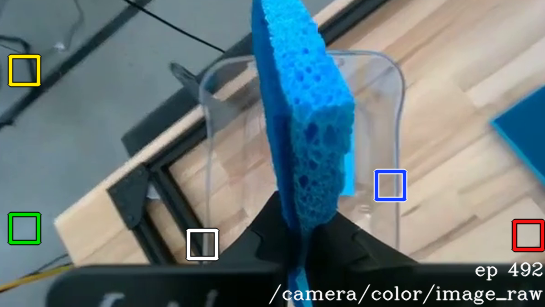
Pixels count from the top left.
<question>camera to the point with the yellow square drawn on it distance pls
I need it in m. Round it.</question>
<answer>~1.48 m</answer>
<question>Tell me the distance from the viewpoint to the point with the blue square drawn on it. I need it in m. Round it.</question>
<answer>~0.32 m</answer>
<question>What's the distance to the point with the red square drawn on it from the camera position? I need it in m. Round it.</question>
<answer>~0.29 m</answer>
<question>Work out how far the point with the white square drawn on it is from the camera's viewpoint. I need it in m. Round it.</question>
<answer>~0.35 m</answer>
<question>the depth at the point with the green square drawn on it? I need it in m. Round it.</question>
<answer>~1.41 m</answer>
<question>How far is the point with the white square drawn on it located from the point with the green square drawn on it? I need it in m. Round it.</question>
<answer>~1.58 m</answer>
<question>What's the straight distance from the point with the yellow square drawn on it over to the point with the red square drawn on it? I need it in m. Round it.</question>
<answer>~2.00 m</answer>
